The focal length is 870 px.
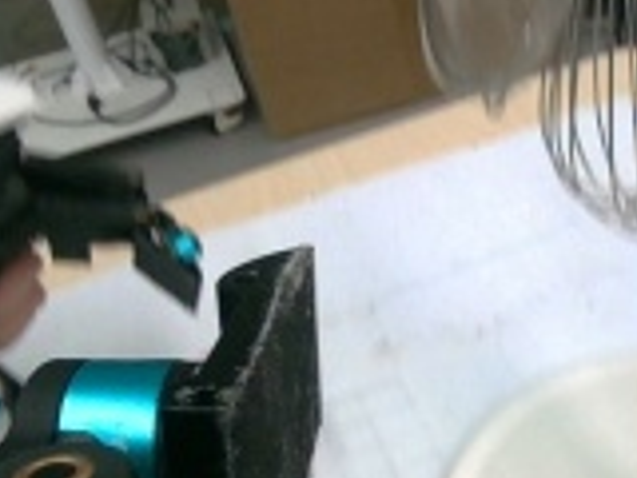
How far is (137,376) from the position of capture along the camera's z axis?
0.280 ft

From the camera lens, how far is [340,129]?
2.064 m

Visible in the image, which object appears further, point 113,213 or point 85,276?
point 85,276

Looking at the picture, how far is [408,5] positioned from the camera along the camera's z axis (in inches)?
76.52

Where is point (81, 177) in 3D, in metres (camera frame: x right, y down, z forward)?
(-0.104, -0.027, 0.405)

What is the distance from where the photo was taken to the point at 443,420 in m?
0.436

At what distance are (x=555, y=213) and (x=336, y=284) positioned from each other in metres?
0.151

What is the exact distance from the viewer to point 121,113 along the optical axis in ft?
7.201

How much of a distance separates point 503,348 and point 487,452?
0.270 ft

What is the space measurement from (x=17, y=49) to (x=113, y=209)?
7.779 feet

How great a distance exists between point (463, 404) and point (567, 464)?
0.242 ft

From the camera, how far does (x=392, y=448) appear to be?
0.430 meters

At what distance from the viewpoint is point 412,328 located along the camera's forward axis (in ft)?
1.639

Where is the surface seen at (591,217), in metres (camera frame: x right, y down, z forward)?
(0.177, -0.014, 0.544)

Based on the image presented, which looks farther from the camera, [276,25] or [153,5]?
[153,5]

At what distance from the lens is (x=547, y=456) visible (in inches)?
15.31

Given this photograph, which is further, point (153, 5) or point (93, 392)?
point (153, 5)

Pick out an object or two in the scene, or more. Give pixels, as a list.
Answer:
- whisk (603, 45)
